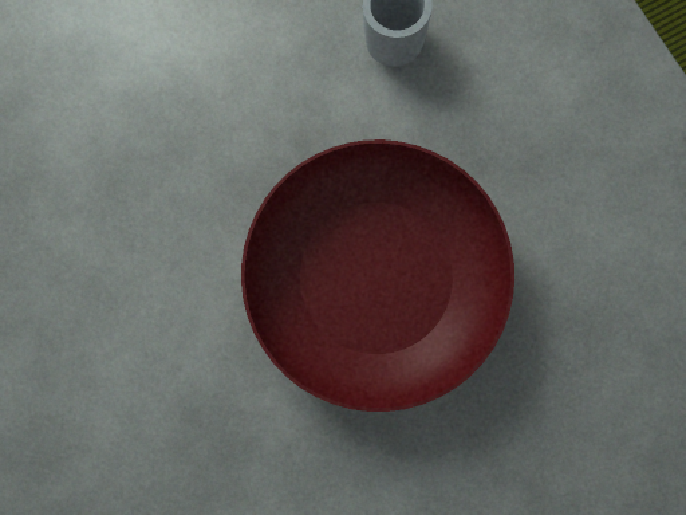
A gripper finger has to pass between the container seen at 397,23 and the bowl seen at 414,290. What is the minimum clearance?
0.054 m
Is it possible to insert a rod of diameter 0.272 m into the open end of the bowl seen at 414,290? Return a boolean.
false
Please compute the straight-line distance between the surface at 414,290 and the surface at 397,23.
0.152 m
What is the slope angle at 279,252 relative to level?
34 deg
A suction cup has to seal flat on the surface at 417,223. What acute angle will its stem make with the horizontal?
89 deg
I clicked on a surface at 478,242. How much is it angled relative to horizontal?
40 deg
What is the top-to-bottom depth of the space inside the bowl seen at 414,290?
0.028 m
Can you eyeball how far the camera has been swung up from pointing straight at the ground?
8 deg
